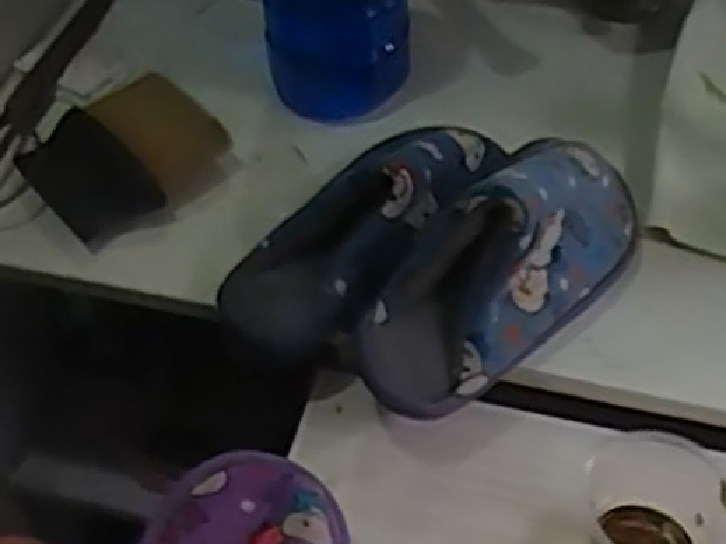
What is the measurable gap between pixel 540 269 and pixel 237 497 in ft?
0.680

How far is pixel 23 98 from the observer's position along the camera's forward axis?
739mm

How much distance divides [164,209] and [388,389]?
205 millimetres

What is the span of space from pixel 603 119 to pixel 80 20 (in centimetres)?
41.5

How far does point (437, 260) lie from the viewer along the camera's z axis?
1.817 ft

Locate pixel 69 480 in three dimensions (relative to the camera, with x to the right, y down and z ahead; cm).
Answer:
(-25.3, 17.8, 90.5)

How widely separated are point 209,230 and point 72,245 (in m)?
0.090

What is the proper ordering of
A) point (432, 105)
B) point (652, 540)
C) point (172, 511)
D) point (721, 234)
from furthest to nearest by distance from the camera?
1. point (432, 105)
2. point (721, 234)
3. point (652, 540)
4. point (172, 511)

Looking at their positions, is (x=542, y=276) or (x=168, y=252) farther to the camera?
(x=168, y=252)

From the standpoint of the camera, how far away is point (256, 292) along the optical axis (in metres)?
0.603

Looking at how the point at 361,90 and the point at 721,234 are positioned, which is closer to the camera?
the point at 721,234

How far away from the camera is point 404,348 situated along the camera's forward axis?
561 mm

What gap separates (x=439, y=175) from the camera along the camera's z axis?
0.608 metres

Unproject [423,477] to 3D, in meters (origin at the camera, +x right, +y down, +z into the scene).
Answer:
(0.033, 0.113, 0.585)

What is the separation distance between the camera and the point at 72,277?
655 millimetres

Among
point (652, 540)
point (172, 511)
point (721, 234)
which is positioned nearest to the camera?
point (172, 511)

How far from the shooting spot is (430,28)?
0.802 m

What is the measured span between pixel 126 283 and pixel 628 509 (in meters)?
0.325

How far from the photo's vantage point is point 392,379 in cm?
56.2

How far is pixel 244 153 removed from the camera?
2.302 feet

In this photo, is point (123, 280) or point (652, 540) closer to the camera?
point (652, 540)

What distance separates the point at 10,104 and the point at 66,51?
97mm

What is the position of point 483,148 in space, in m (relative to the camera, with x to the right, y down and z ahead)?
(0.076, -0.078, 0.649)
